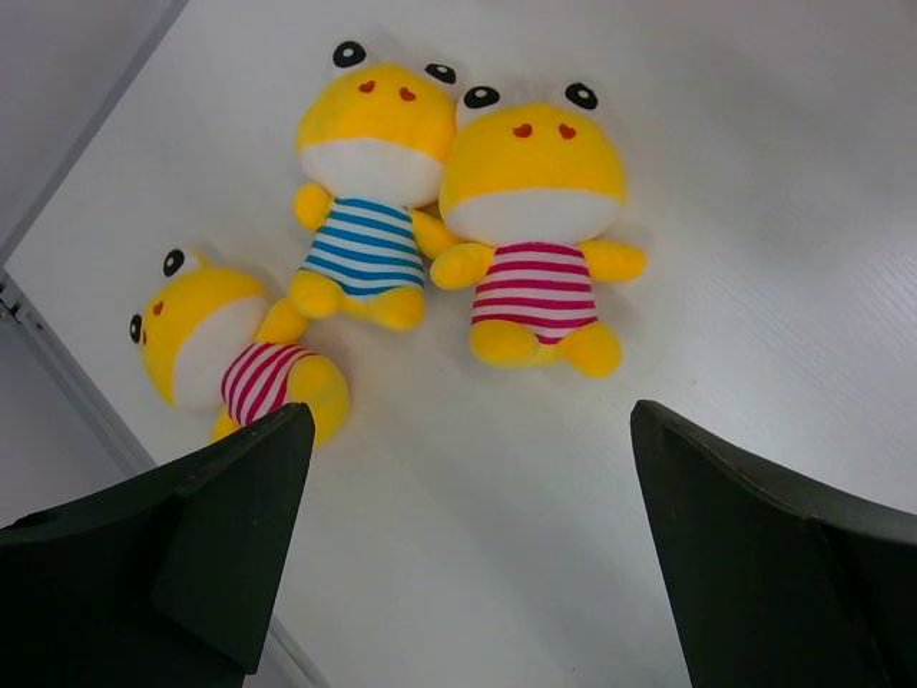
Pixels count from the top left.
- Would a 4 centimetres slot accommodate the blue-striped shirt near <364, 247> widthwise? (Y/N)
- N
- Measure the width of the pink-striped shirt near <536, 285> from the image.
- 7.7 centimetres
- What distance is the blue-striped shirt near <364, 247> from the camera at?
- 38.6 centimetres
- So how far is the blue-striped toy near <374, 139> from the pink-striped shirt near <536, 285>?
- 14.2 centimetres
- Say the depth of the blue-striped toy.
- 36.2 centimetres
